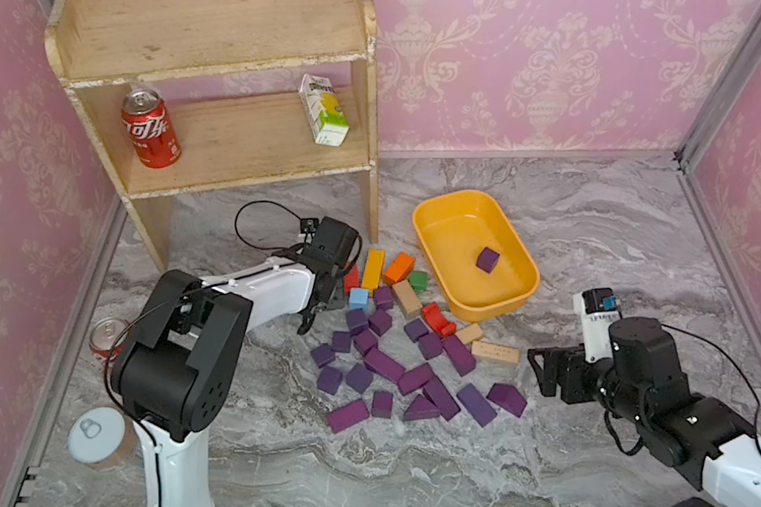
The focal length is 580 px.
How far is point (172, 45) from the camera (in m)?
0.760
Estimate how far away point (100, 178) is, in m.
0.850
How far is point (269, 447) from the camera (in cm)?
85.8
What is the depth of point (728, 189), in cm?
114.4
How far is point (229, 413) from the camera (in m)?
0.891
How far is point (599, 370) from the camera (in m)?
0.728
